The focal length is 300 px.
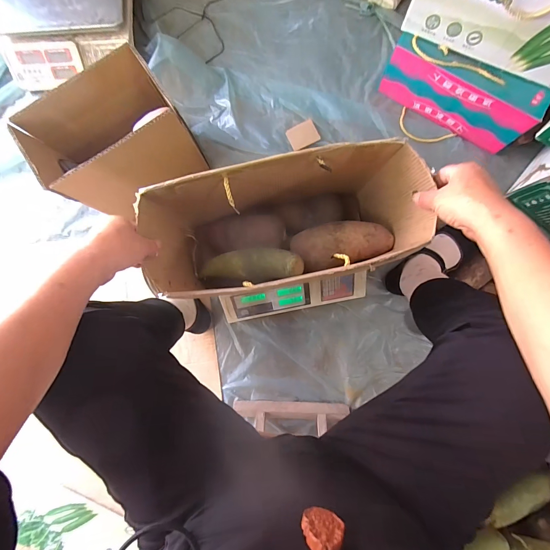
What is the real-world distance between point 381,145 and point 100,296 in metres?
0.65

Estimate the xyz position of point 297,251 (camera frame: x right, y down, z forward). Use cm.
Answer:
(3.9, -4.1, 52.1)

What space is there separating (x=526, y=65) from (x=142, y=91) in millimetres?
767

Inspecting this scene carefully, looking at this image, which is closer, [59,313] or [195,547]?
[59,313]

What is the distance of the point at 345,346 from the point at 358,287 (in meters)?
0.15

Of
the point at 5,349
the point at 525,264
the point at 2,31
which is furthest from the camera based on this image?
the point at 2,31

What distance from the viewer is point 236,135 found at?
769mm

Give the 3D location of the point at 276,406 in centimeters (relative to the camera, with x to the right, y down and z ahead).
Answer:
(0.4, 31.0, 70.7)

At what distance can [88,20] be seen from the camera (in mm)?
705

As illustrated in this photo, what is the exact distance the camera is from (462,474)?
34.8 centimetres

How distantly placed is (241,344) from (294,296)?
179 mm

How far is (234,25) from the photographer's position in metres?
0.81

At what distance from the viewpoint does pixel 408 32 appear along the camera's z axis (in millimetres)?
639

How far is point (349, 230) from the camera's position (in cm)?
49.3

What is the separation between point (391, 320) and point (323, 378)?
21.6cm

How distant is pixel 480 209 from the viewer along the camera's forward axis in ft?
0.99

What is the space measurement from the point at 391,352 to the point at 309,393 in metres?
0.22

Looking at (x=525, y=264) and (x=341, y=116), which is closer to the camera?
(x=525, y=264)

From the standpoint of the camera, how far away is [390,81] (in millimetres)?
723

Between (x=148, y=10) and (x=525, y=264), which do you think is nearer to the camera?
(x=525, y=264)

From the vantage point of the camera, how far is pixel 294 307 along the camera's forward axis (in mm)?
714

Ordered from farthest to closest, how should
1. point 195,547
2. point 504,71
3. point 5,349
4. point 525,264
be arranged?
point 504,71 → point 195,547 → point 525,264 → point 5,349

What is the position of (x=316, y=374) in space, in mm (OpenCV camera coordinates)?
(102, 242, 726)
